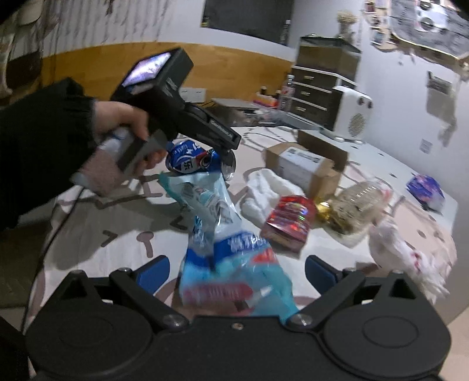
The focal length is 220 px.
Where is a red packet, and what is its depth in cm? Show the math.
Location: (289, 223)
Opposite edges: (271, 212), (309, 230)
Size in the image = sqrt((309 - 271)^2 + (230 - 212)^2) = 42 px
Real size ≈ 5.4 cm
Depth = focal length * real size / size in the image = 220 * 5.4 / 42 = 28.3 cm
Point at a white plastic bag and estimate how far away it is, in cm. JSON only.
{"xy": [410, 258], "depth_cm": 20.6}
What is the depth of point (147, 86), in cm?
19.0
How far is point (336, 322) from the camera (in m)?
0.052
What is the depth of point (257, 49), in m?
1.125
